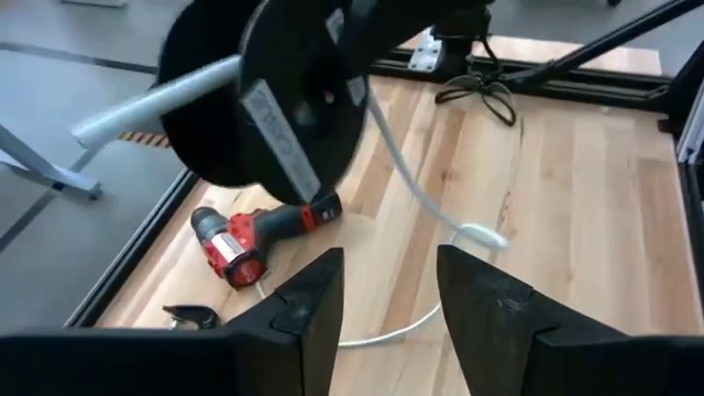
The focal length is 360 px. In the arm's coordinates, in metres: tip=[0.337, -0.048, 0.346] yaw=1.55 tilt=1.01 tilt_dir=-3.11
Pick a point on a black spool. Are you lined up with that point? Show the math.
Black spool: at (279, 98)
Going straight down, the gripper lands: below the image
Gap right in the image ~ -0.027 m
Gap up in the image ~ 0.032 m
Image right, in the arm's axes = (cos(yaw), sin(yaw)) = (cos(1.55), sin(1.55)) = (0.021, 1.000)
Image up, in the arm's axes = (-sin(yaw), cos(yaw)) = (-1.000, 0.021)
Move = gap right * image right + gap up * image up = -0.027 * (0.021, 1.000) + 0.032 * (-1.000, 0.021) = (-0.033, -0.026) m
Goal = tip + move = (0.337, -0.048) + (-0.033, -0.026) = (0.304, -0.074) m
Distance to move = sqrt((-0.033)**2 + (-0.026)**2) = 0.042 m
Lined up (within 0.02 m)? 0.042 >= 0.02, so no
